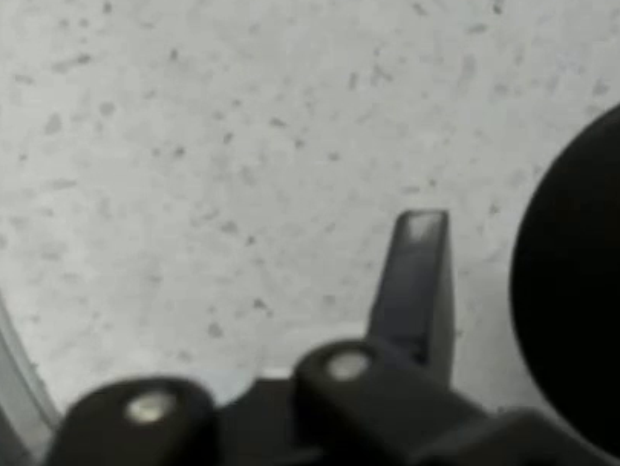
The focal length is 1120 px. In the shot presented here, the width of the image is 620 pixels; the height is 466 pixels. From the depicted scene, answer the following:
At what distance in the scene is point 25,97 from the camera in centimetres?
21.8

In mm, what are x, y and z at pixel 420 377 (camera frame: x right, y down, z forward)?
(11, 14, 112)

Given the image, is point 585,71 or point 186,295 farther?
point 186,295

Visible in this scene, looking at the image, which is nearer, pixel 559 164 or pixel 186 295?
pixel 559 164

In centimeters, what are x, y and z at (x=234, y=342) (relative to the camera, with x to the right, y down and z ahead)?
(-1.4, 2.1, 23.0)

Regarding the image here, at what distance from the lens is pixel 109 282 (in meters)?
0.23

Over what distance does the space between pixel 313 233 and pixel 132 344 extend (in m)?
0.04

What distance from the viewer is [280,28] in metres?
0.21

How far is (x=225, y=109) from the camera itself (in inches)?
8.41

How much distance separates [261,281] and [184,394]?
0.11 m

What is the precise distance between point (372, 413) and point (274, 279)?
4.67 inches

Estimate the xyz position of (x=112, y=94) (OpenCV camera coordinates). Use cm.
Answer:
(-3.5, -2.6, 21.6)

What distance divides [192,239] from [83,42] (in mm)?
42

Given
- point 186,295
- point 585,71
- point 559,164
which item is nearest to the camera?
point 559,164

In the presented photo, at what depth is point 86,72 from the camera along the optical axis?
215 mm

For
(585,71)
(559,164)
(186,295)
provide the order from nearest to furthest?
(559,164)
(585,71)
(186,295)

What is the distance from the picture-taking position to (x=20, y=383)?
0.770 ft

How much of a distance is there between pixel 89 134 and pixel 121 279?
29mm

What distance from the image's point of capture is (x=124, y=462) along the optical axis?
105mm

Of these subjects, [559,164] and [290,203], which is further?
[290,203]

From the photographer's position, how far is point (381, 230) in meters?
0.22

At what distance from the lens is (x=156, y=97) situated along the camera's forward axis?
0.704ft

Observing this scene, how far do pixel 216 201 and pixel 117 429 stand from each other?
11.3 cm
